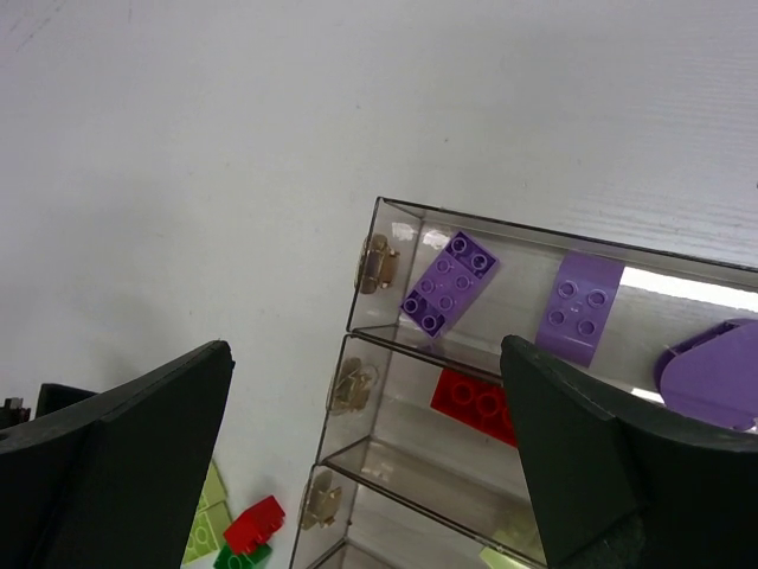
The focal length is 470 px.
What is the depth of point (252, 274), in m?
0.381
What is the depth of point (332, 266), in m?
0.348
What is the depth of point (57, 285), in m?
0.500
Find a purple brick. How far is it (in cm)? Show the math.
Pixel: (585, 287)
Endpoints: (550, 296), (607, 316)
Size in pixels = sqrt((607 - 550)**2 + (316 - 296)**2) = 60 px
True size ~ 3.1 cm
Depth = focal length * true size / size in pixels = 470 * 3.1 / 60 = 24.3 cm
